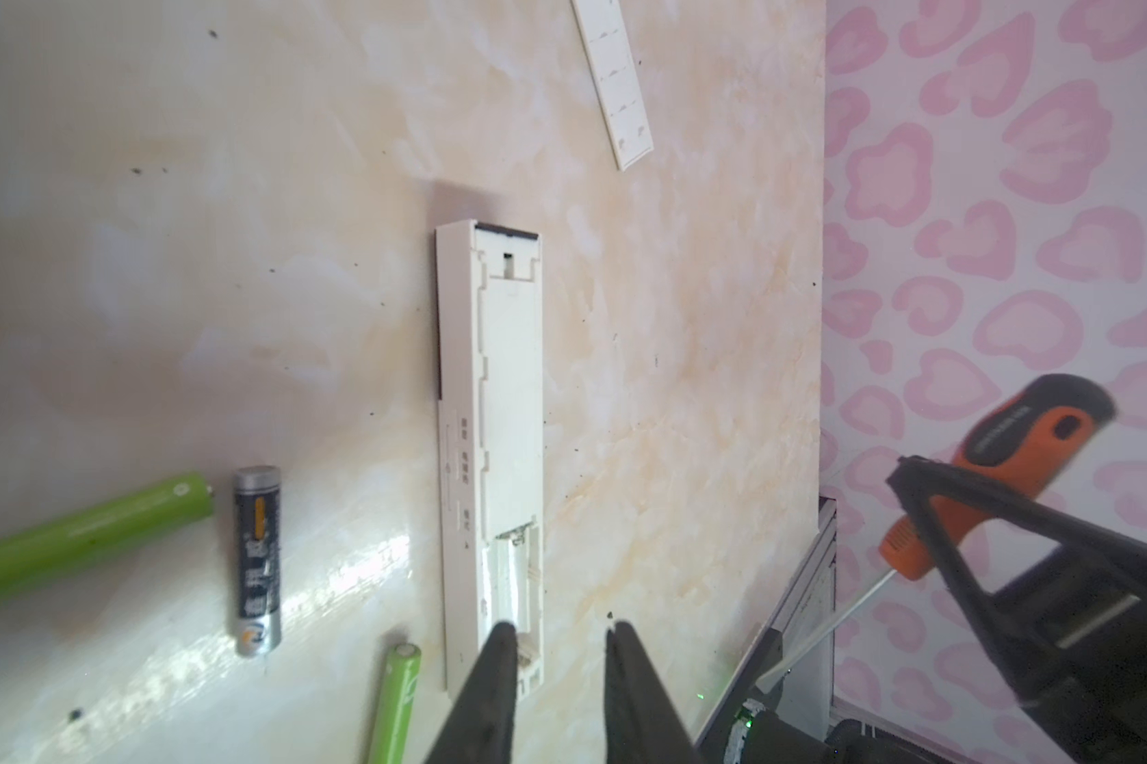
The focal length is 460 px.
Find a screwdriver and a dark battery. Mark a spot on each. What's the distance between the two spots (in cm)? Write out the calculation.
Screwdriver: at (1026, 440), depth ~ 18.6 cm
Dark battery: at (255, 479), depth ~ 11.0 cm
Offset in the image plane ~ 26.3 cm
Depth offset = 18.6 - 11.0 = 7.6 cm
Distance = sqrt(offset in the image plane**2 + depth offset**2) = sqrt(26.3**2 + 7.6**2) = 27.4 cm
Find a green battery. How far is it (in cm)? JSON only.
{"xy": [92, 533], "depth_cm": 9.0}
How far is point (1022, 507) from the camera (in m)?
0.181
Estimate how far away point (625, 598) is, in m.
0.245
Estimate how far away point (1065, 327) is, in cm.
41.5
